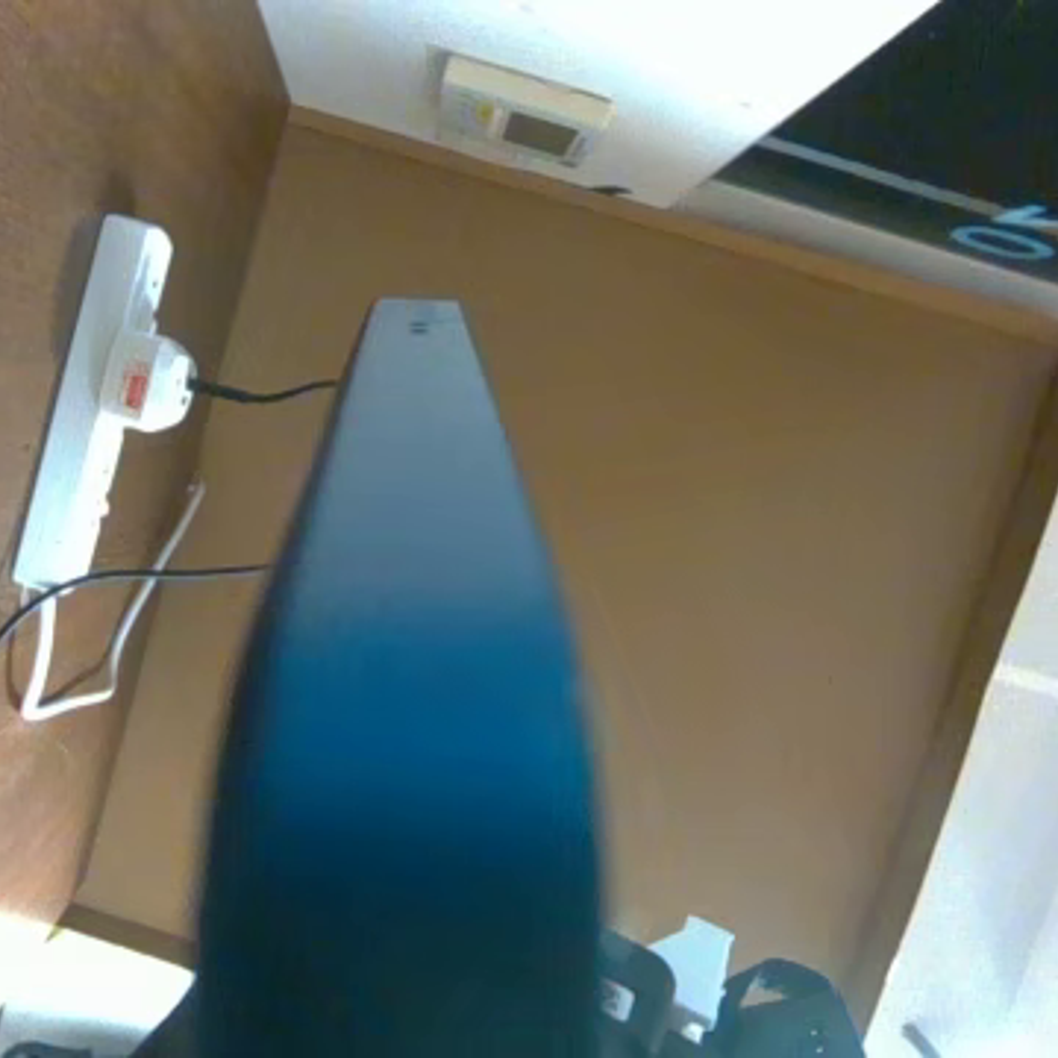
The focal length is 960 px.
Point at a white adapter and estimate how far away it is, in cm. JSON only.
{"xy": [127, 365], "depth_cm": 49.8}
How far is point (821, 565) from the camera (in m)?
0.933
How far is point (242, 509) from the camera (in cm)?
93.5
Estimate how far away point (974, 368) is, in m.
0.914
